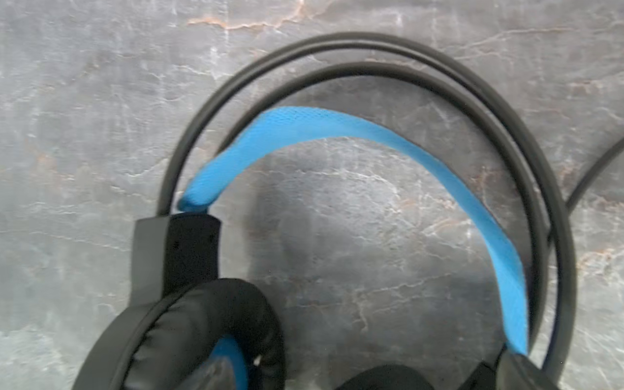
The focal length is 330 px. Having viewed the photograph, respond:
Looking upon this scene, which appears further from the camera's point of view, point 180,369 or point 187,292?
point 187,292

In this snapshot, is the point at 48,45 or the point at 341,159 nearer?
the point at 341,159

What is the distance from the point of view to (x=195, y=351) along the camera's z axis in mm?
137

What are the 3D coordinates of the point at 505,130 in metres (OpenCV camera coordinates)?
(0.090, -0.028, 0.139)

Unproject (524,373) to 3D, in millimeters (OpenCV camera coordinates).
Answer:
(53, 42, 76)

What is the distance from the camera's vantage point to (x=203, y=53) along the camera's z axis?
0.712 feet

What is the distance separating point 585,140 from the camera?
0.412 ft

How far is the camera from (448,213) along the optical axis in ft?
0.51

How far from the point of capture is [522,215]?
0.14 m

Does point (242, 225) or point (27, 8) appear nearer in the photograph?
point (242, 225)

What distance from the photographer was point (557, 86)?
0.13 metres

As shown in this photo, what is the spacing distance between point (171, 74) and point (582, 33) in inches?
9.12

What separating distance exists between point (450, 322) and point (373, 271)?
1.77 inches

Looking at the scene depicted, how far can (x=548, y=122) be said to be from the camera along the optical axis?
0.13 metres

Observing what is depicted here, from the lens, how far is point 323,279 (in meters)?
0.19

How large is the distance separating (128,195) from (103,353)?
0.14m

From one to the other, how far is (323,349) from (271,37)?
6.70 inches
